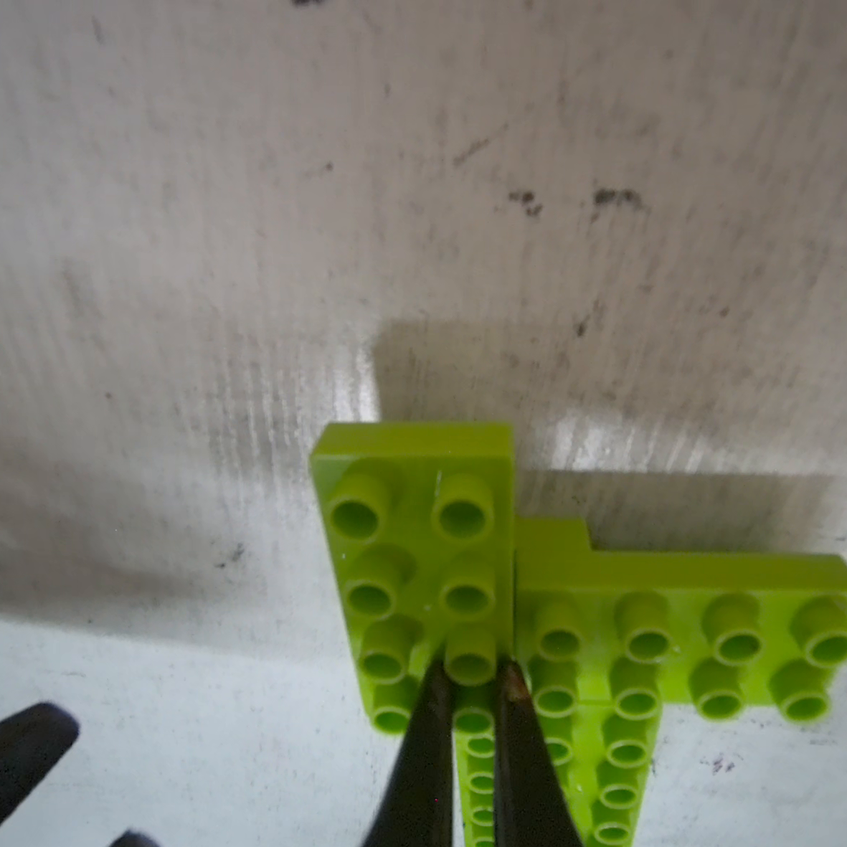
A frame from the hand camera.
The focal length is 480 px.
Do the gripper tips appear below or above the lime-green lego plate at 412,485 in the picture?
below
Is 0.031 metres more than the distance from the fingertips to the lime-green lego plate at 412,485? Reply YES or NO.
NO
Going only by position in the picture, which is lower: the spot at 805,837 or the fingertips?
the spot at 805,837
